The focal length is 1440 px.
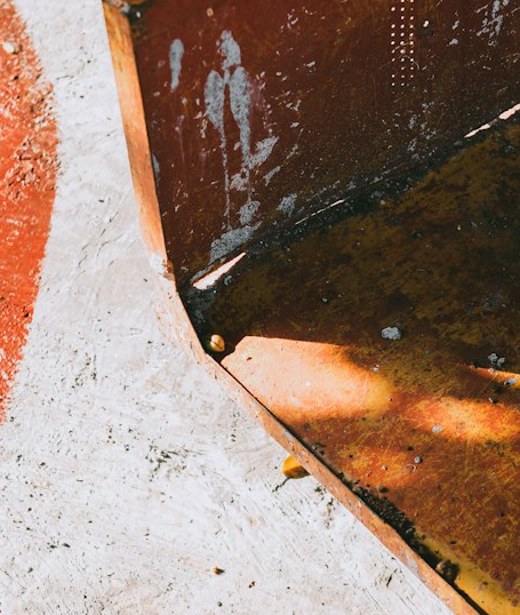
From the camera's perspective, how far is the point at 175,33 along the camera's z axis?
315 centimetres

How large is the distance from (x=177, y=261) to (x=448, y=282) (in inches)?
26.7

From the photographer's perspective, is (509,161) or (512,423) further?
(509,161)

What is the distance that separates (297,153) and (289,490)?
948 mm

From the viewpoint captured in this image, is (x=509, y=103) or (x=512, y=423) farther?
(x=509, y=103)

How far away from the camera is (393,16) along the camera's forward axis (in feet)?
11.7

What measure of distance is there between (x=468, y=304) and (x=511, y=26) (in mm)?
834

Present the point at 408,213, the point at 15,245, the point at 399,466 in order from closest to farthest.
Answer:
the point at 399,466
the point at 408,213
the point at 15,245

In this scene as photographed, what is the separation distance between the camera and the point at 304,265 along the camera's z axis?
368cm

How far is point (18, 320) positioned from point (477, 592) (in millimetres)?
2055

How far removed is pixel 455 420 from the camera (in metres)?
3.31

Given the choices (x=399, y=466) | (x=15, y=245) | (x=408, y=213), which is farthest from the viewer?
(x=15, y=245)

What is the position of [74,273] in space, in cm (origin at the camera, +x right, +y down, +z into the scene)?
(-59, -11, 465)

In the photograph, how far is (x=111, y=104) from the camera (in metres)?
5.21

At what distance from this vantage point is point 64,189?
194 inches

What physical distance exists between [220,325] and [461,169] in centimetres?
83

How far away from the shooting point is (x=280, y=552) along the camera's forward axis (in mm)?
3824

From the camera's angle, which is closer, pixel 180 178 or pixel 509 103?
pixel 180 178

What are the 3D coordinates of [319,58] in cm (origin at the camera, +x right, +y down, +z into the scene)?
(15, -60, 351)

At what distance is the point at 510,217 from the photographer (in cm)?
375

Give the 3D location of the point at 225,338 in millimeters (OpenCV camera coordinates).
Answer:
(-83, 77, 3534)

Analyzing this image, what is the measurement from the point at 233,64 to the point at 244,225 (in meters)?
0.48

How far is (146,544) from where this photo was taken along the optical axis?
3885 millimetres
